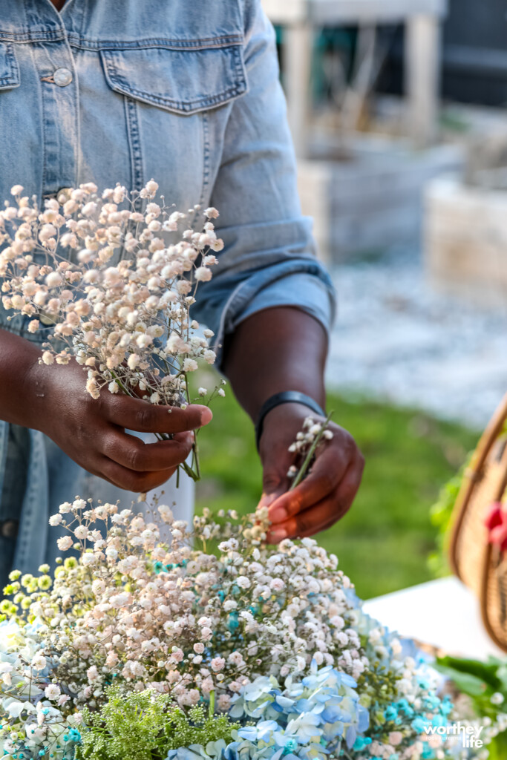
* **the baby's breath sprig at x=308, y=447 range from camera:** 1.3 meters
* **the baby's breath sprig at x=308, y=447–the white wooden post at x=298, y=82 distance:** 3.2 meters
